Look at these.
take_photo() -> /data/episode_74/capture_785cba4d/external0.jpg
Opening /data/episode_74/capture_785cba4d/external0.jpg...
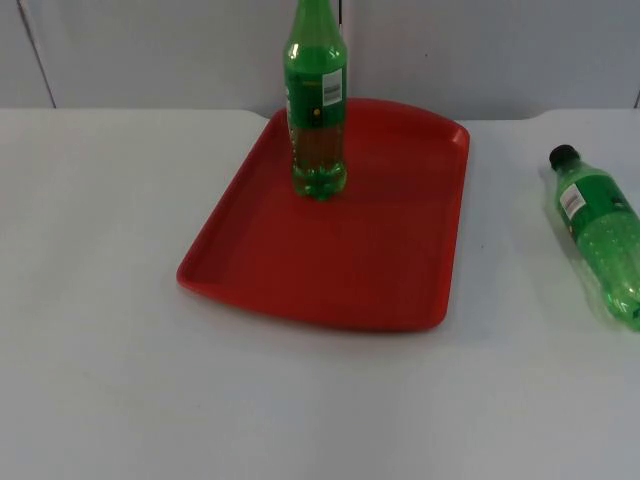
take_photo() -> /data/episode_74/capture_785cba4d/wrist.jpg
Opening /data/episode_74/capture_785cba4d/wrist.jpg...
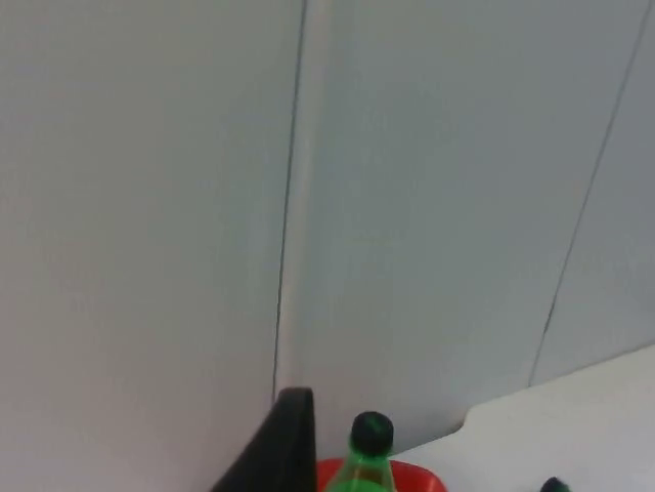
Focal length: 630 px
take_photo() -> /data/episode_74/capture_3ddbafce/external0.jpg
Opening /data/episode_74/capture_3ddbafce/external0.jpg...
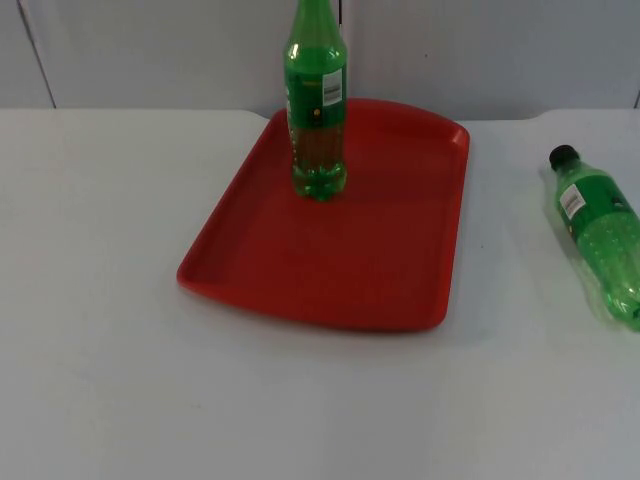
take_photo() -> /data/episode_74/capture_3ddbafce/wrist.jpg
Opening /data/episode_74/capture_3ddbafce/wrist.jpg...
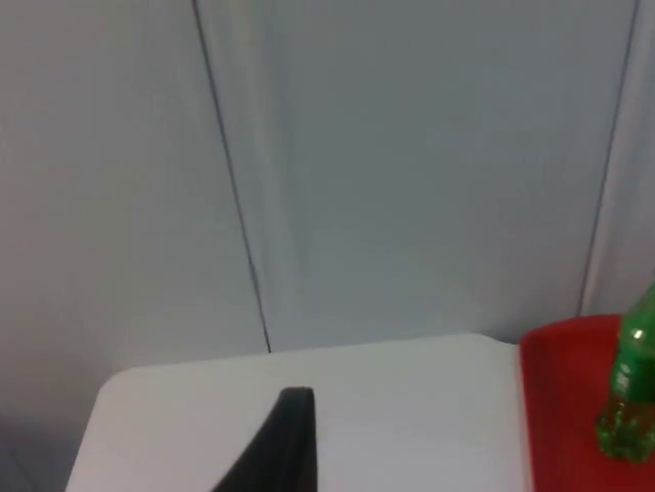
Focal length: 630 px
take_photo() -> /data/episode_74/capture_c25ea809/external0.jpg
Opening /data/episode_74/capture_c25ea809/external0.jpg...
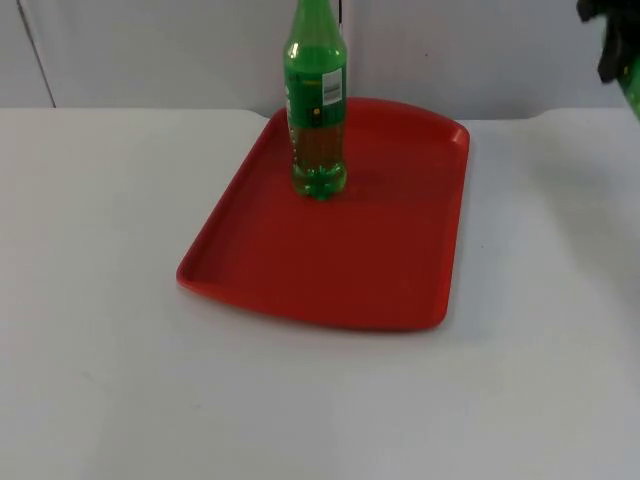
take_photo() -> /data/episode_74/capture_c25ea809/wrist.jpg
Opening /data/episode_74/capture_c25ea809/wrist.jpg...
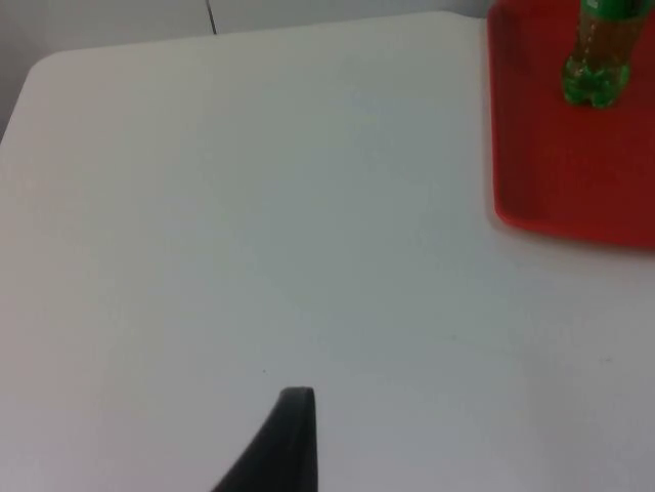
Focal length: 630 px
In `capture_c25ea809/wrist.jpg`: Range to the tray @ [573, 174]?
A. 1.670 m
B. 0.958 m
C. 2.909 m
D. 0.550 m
D
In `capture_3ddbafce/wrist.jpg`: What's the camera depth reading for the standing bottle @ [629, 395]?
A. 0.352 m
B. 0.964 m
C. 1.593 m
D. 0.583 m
D
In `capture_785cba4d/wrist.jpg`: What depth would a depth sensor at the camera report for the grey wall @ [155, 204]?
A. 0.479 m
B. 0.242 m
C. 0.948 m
A
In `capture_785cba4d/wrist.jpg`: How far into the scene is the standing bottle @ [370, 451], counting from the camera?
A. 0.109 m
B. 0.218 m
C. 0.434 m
C
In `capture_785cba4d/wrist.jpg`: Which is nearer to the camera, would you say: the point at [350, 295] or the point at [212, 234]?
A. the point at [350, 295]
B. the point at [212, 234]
B
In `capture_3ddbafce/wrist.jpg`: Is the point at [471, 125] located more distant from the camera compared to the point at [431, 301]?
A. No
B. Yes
A
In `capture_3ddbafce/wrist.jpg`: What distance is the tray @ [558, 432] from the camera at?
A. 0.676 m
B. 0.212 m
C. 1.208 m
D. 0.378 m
A
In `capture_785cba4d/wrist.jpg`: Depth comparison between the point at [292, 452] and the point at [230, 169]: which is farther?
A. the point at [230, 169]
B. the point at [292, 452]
A
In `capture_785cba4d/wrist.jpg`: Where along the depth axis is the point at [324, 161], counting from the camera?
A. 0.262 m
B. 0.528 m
B
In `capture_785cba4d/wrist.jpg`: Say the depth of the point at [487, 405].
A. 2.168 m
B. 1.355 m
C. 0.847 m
C
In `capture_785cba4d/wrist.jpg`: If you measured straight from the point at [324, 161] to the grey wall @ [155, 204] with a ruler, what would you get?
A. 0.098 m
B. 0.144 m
B
